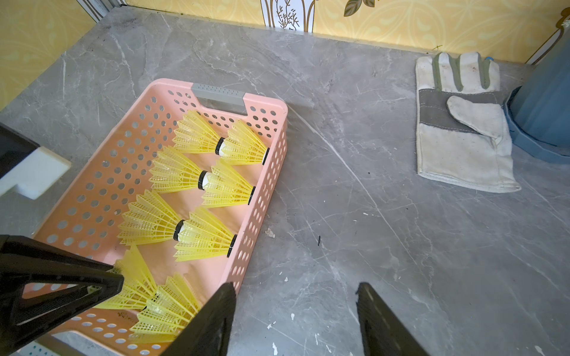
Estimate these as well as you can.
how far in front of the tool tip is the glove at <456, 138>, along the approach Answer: 24.7 cm
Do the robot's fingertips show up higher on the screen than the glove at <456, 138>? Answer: no
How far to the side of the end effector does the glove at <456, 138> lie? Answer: right by 25.6 cm
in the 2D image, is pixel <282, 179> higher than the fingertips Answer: yes
